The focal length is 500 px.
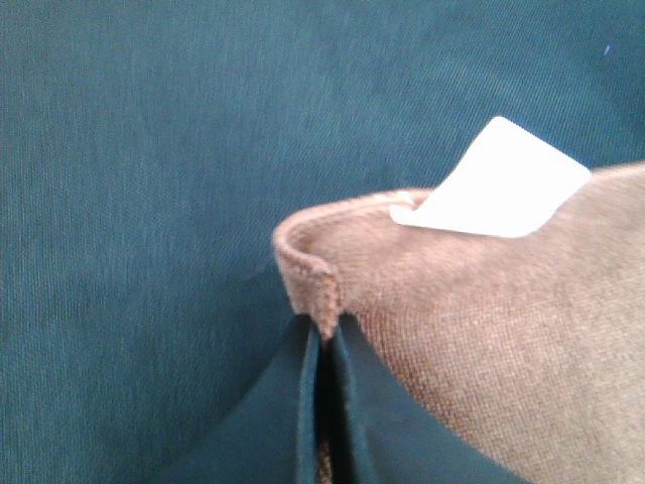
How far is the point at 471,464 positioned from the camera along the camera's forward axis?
0.062 m

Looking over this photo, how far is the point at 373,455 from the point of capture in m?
0.065

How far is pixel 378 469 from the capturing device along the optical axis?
2.40 inches

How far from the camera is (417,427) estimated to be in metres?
0.072

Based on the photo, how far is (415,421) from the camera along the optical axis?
74 millimetres

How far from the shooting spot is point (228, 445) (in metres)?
0.067

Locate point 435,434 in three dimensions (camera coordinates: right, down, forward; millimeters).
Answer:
(16, 30, 71)

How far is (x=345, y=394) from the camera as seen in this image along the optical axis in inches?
3.31

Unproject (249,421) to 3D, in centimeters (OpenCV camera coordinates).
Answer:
(-1.0, 3.0, 7.4)

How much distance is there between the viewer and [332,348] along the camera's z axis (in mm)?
102

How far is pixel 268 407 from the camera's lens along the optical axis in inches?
3.06
